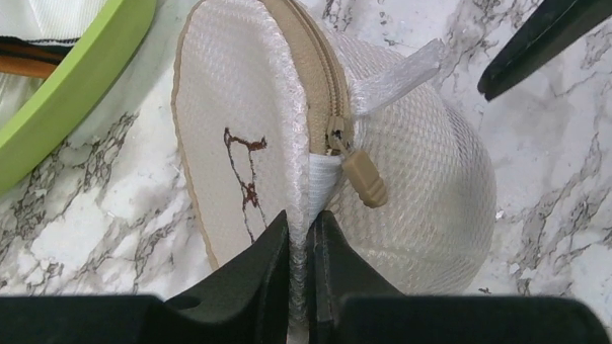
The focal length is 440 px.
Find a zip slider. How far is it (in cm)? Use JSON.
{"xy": [360, 169], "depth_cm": 11.9}
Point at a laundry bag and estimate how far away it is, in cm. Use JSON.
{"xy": [321, 129], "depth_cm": 12.0}
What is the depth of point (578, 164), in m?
0.32
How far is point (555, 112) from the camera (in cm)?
32.6
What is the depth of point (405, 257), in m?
0.17
